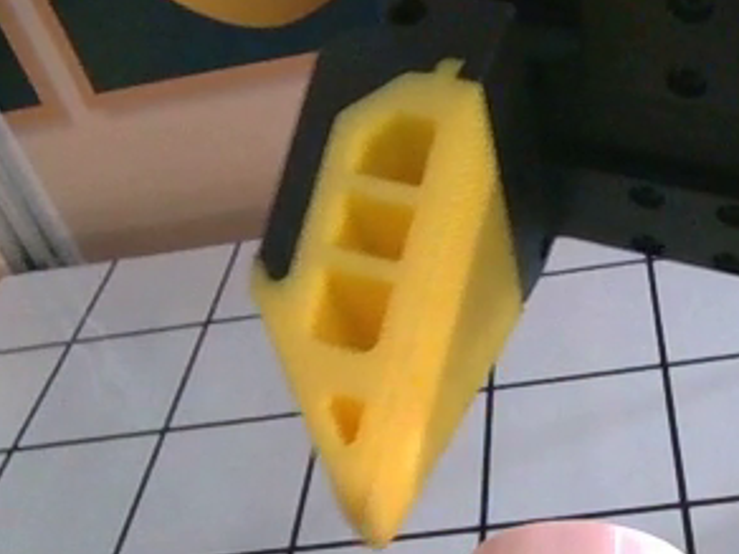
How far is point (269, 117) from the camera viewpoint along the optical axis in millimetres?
786

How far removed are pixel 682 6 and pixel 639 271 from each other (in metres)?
0.50

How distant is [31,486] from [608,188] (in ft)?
1.72

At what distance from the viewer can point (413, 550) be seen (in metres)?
0.50

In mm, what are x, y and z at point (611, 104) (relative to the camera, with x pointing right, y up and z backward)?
(39, 28, -160)

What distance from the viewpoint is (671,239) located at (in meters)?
0.18

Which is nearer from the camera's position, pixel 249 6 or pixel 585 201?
pixel 585 201

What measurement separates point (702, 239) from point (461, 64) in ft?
0.20

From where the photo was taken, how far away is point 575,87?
160 millimetres

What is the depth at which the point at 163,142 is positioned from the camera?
0.81 meters

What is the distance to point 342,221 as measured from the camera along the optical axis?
0.461 ft

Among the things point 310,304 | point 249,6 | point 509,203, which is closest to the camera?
point 310,304

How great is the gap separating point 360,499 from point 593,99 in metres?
0.07

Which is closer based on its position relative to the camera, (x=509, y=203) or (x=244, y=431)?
(x=509, y=203)

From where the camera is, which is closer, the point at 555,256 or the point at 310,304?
the point at 310,304

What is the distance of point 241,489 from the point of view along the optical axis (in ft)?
1.86

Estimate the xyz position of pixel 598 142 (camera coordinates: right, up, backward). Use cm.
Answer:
(4.0, 2.3, -17.0)

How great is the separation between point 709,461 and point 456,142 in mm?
396

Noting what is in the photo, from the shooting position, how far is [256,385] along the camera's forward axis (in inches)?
25.03

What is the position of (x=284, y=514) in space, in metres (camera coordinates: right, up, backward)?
(-0.043, -0.126, -0.542)

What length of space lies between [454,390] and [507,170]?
3.5 cm

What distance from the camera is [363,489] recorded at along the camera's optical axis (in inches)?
5.14

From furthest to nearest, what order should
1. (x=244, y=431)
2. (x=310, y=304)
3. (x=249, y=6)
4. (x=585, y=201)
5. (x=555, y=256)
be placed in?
(x=249, y=6), (x=555, y=256), (x=244, y=431), (x=585, y=201), (x=310, y=304)
